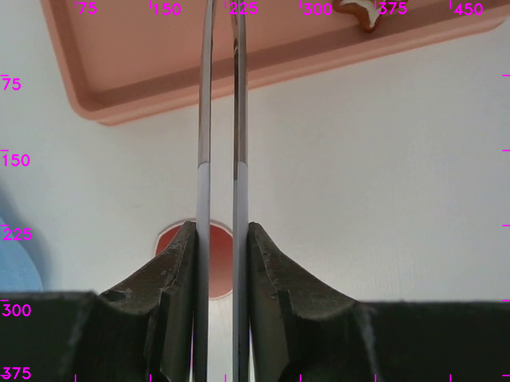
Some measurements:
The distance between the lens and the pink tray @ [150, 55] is 10.7 inches.
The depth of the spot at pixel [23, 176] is 12.3 inches.
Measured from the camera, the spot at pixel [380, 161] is 12.0 inches away.
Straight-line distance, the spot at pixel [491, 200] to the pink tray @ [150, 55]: 12.3 inches.
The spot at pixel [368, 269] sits 12.8 inches from the camera.
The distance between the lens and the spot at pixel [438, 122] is 11.6 inches.
